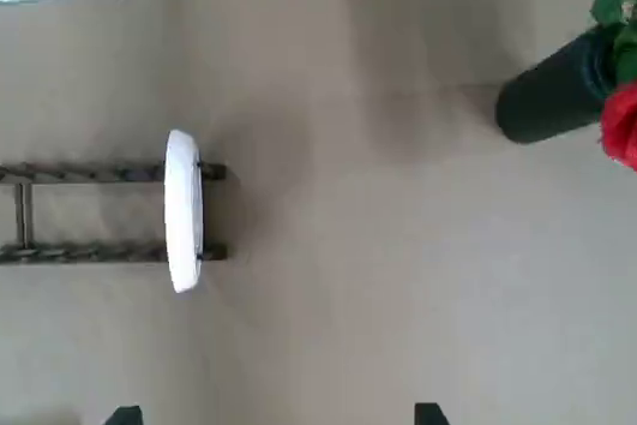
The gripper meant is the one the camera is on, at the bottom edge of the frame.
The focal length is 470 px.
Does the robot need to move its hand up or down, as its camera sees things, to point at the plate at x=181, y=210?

Up.

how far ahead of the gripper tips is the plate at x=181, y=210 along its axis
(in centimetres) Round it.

30cm.

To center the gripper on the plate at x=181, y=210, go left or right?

Left.

